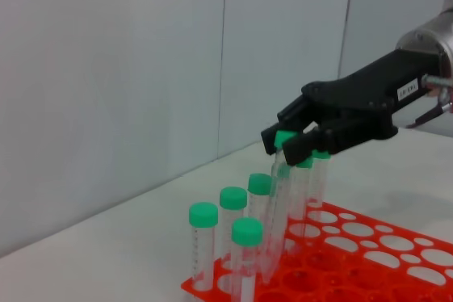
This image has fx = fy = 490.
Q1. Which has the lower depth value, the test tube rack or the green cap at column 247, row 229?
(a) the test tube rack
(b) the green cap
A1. b

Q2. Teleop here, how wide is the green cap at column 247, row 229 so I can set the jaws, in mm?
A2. 20mm.

